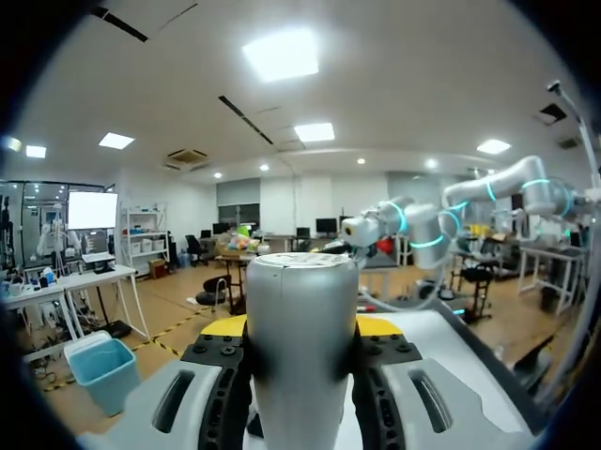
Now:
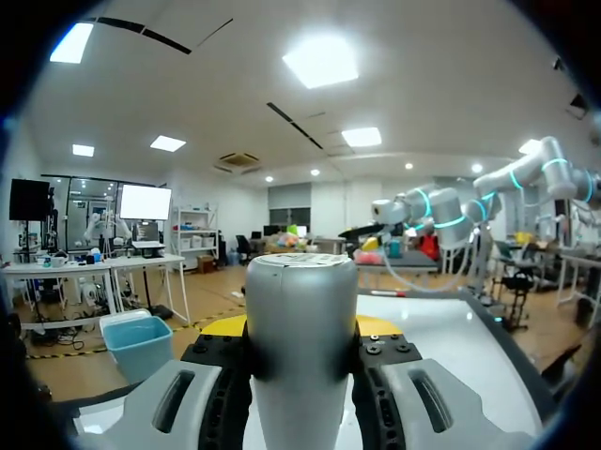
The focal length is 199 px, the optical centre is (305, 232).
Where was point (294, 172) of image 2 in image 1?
[243, 167]
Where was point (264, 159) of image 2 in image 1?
[213, 155]
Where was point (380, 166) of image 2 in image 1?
[332, 161]
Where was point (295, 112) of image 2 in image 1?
[247, 107]
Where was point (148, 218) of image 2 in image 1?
[96, 227]
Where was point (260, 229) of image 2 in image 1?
[209, 227]
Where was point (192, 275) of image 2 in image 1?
[145, 281]
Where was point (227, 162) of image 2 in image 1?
[175, 159]
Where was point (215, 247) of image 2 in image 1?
[166, 250]
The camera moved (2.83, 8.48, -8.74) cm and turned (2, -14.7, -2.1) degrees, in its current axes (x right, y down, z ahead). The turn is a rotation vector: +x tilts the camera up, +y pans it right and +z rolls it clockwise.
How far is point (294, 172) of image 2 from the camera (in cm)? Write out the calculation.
Match in image 1: (243, 167)
Lens distortion: small
Corrected for the turn = (243, 167) rotated by (-2, 14.7, 2.1) degrees = (298, 176)
Shift in x = 298 − 294 = 4 px, too small to triangulate
Depth ≈ 488.8 cm
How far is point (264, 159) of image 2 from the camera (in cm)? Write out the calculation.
Match in image 1: (213, 155)
Lens distortion: too large to triangulate
Depth ≈ 417.0 cm
